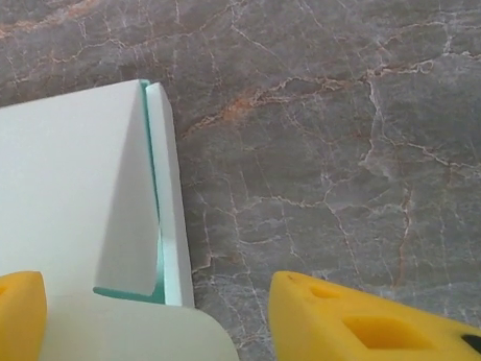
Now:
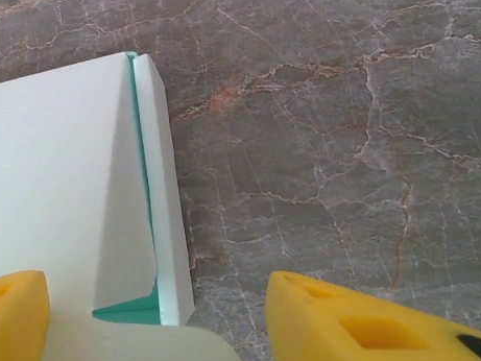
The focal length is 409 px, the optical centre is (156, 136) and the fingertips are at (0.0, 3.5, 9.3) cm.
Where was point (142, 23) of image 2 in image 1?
[161, 39]
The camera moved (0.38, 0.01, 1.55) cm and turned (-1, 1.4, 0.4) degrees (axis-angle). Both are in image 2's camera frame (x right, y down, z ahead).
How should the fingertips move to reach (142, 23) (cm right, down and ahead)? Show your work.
In image 1: (161, 39)
Lens distortion: small
Without the rotation = (161, 39) rotated by (1, -1.4, -0.4) degrees = (150, 31)
Parallax in x = 150 − 142 = 8 px, too small to triangulate
Depth ≈ 20.8 cm
Right of the camera = (x − centre x) × depth / focal length = (142 − 156) × 20.8 / 409 = -0.7 cm
Down from the camera = (y − centre y) × depth / focal length = (23 − 136) × 20.8 / 409 = -5.7 cm
From the fingertips = (right, down, depth) − fingertips = (-0.7, -5.7, 20.8) − (0.0, 3.5, 9.3) = (-0.7, -9.2, 11.5) cm
Between the fingers? no
